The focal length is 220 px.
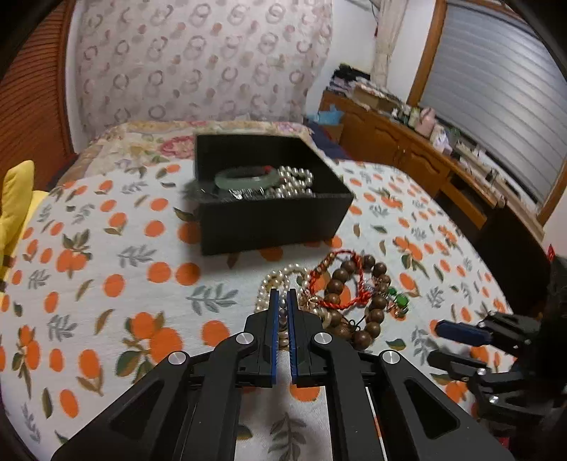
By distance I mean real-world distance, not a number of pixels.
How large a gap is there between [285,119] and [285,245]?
2.13 metres

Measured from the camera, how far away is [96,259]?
0.14m

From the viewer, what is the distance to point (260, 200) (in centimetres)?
14.7

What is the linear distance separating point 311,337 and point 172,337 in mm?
99

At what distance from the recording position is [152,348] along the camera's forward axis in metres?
0.11

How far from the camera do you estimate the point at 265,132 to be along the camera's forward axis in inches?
44.69

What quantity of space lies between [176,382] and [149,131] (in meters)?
1.30

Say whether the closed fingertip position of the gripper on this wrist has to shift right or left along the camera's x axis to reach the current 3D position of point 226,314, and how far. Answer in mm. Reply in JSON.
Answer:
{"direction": "left", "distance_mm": 40}

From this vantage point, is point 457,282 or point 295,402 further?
point 457,282

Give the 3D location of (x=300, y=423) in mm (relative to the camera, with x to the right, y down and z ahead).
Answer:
(11, 114, 101)

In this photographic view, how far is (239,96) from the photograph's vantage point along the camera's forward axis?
5.352ft

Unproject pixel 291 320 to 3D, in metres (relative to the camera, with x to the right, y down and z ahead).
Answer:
(0.004, 0.035, 0.093)

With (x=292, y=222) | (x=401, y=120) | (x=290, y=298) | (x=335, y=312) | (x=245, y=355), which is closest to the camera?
(x=245, y=355)

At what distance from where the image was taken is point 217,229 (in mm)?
153

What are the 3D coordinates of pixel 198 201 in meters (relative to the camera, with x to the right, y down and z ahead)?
(-0.054, -0.026, 0.132)

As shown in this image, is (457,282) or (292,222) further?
(457,282)

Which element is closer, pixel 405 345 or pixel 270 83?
pixel 405 345

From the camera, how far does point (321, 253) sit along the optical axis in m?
0.20

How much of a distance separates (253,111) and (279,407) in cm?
216.7

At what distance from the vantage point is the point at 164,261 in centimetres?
16.0

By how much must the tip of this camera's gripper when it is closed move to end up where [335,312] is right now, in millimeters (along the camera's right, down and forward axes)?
(39, 17, 21)

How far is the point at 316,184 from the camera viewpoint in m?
0.23

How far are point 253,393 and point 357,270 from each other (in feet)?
0.46

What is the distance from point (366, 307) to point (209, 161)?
22.3cm

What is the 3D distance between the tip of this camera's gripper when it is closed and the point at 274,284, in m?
0.04

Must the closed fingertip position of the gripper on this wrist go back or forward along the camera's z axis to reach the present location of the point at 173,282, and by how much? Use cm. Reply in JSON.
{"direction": "forward", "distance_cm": 2.0}

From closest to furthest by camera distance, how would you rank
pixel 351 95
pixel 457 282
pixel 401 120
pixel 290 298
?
pixel 290 298 → pixel 457 282 → pixel 401 120 → pixel 351 95
